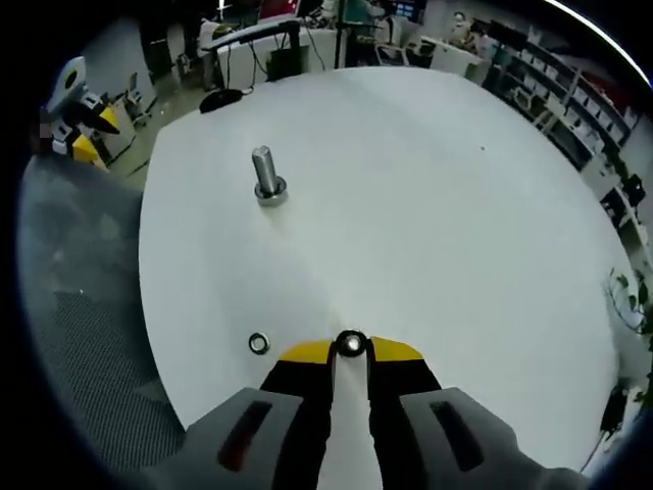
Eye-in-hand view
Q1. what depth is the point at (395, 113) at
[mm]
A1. 353

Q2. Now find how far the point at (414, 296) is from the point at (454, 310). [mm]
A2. 44

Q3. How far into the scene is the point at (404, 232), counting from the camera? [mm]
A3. 221

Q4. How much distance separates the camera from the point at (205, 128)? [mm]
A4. 325

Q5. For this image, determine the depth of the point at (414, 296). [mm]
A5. 188

